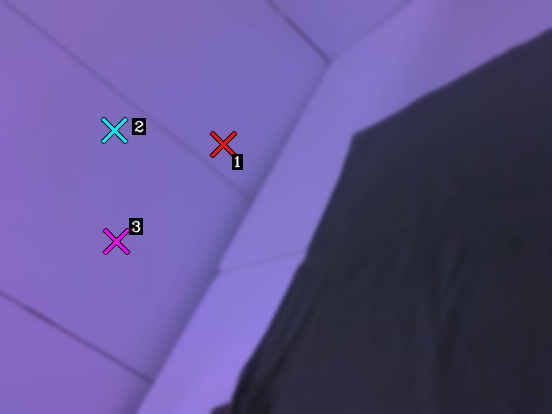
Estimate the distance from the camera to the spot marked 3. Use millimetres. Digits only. 883
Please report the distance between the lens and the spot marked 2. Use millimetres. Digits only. 907
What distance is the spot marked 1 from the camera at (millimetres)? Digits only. 1022
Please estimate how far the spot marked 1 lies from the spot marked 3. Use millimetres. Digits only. 281
